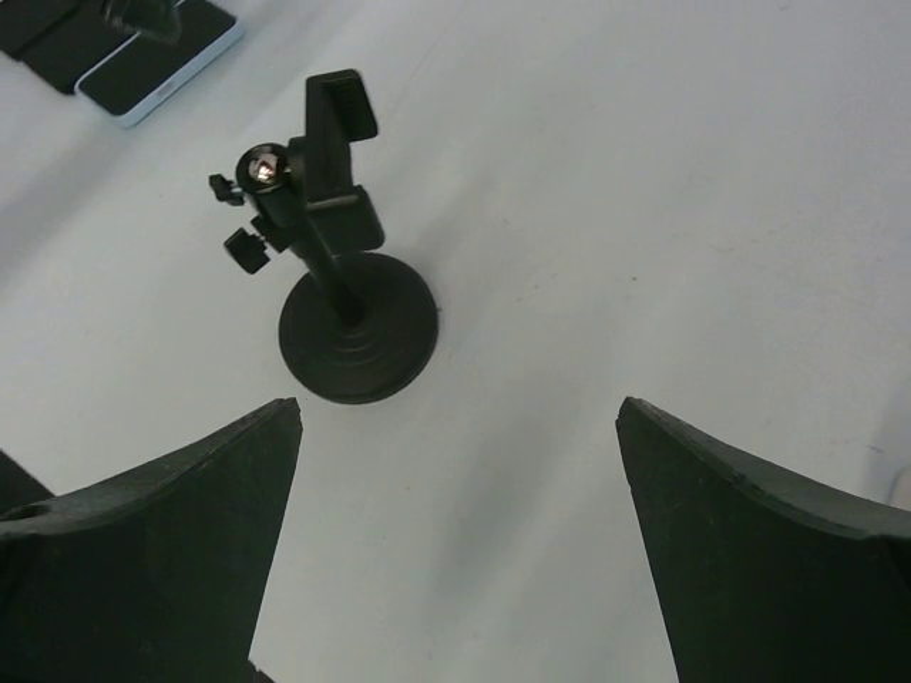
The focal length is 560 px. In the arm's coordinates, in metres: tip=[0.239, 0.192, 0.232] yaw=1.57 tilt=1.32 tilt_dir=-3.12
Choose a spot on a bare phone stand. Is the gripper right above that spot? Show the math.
Bare phone stand: at (348, 308)
Spot straight below the gripper: (493, 515)
Error right in the image: about -0.088 m
Error up in the image: about 0.126 m
Image right, in the arm's axes = (cos(yaw), sin(yaw)) = (cos(1.57), sin(1.57)) = (0.001, 1.000)
Image up, in the arm's axes = (-sin(yaw), cos(yaw)) = (-1.000, 0.001)
Move = error right * image right + error up * image up = -0.088 * (0.001, 1.000) + 0.126 * (-1.000, 0.001) = (-0.126, -0.088) m
New position = tip + move = (0.239, 0.192) + (-0.126, -0.088) = (0.113, 0.104) m
Distance to move = sqrt((-0.126)^2 + (-0.088)^2) = 0.154 m
Lined up (within 0.02 m)? 0.154 >= 0.02, so no
